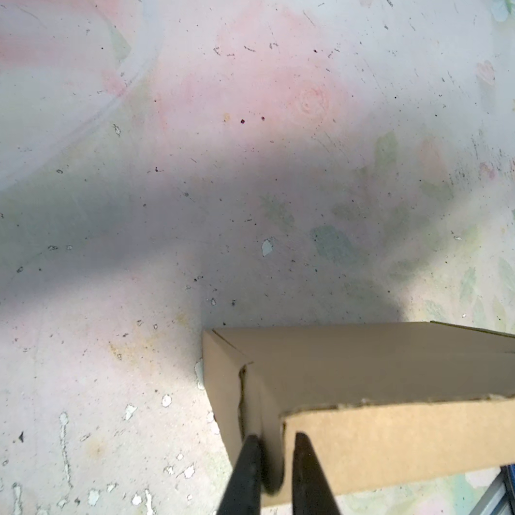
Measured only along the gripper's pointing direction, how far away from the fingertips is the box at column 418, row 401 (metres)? Around 0.017 m forward.
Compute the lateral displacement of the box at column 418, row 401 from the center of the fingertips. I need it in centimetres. 5.0 cm right to line up with the box at column 418, row 401.
